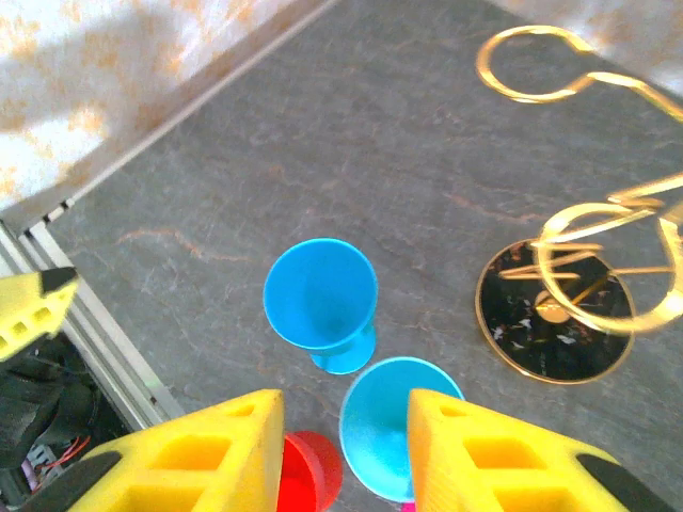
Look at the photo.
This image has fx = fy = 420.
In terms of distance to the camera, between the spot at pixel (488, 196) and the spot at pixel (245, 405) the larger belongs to the spot at pixel (488, 196).
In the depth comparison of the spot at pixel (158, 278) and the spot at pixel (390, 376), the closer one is the spot at pixel (390, 376).
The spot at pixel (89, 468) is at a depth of 60 mm.
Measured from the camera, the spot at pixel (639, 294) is 443 mm away.
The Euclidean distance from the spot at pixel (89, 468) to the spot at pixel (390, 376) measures 256 mm.
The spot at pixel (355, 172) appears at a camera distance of 538 mm.
